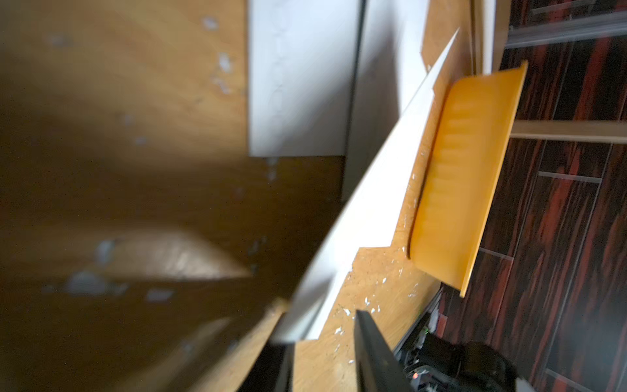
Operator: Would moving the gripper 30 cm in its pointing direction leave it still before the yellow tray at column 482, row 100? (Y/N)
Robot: N
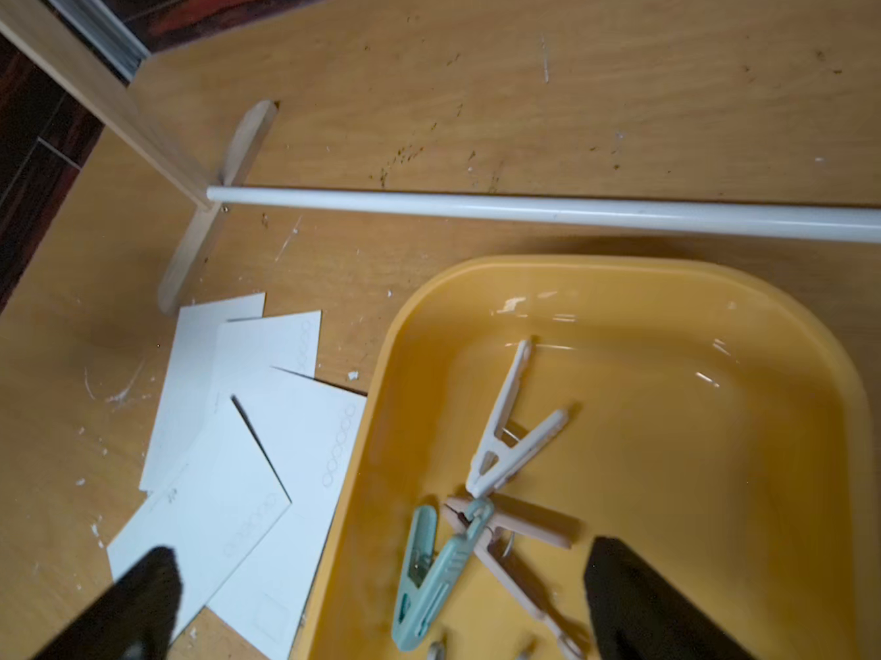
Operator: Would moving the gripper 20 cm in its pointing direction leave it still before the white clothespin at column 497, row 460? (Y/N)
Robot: N
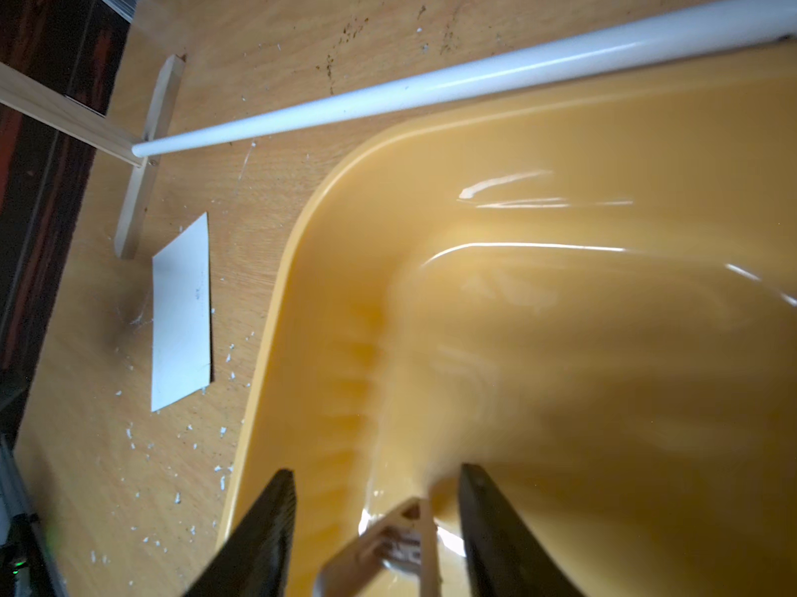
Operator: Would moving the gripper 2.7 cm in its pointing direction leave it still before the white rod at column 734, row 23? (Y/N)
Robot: Y
